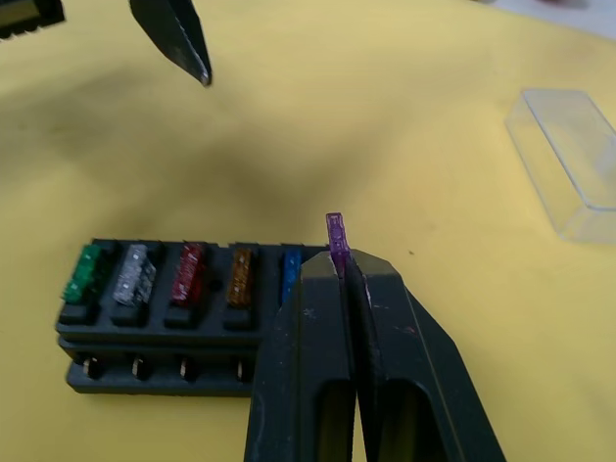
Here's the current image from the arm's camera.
What depth would a depth sensor at the camera report for the surface at (282, 253) in inches? Answer: Depth: 5.5 inches.
Which is closer: the surface at (236, 285), the surface at (402, 365)? Answer: It's the surface at (402, 365).
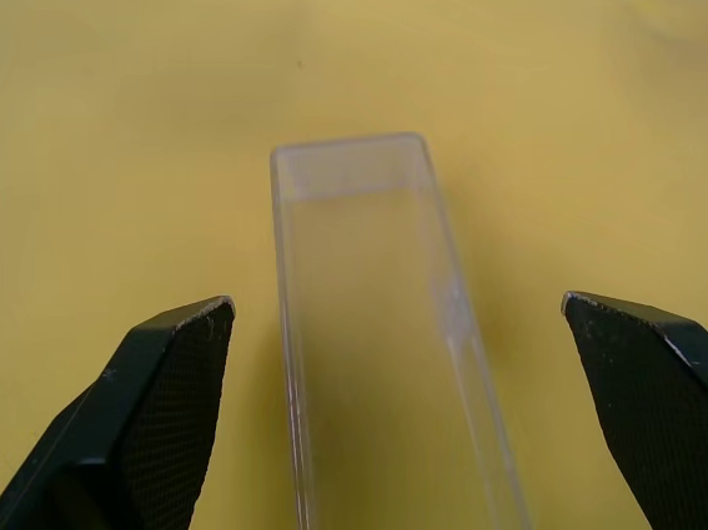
What depth would a depth sensor at the camera report for the surface at (280, 150) in inches? Answer: Depth: 5.9 inches.
Which is closer: the surface at (622, 316), the surface at (329, 374)? Answer: It's the surface at (622, 316).
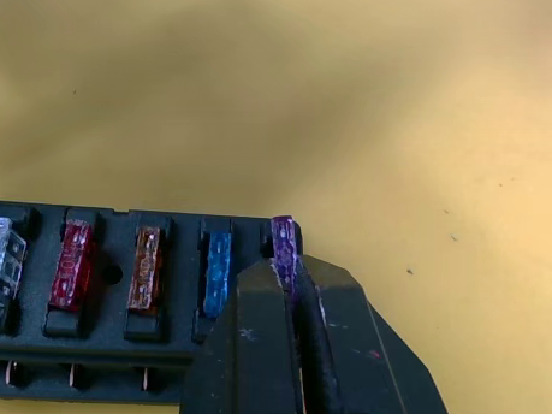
What depth would a depth sensor at the camera report for the purple fuse at (280, 235) in inches? Answer: Depth: 4.2 inches.
Which is closer: the surface at (51, 87), the surface at (267, 270)? Answer: It's the surface at (267, 270).
